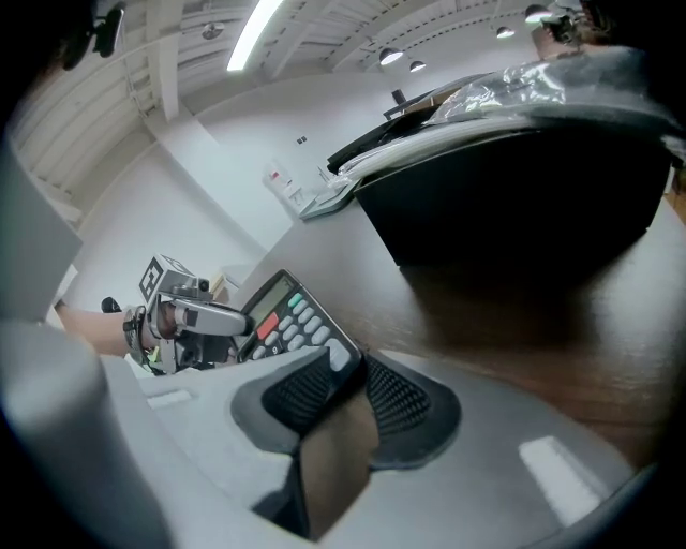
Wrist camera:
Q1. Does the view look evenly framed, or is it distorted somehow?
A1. Strong fisheye distortion with dark corners.

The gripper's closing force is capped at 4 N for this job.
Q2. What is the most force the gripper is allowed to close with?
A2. The closing force is capped at 4 N.

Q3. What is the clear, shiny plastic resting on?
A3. It is on top of the pile at the black box.

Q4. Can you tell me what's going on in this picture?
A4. A fisheye view from a gripper shows its dark ridged fingertips near a calculator on a table, with another gripper device on the left and a large black box on the right.

Q5. Range to pixel (362, 128) in feet? No need to be exact.
A5. 10

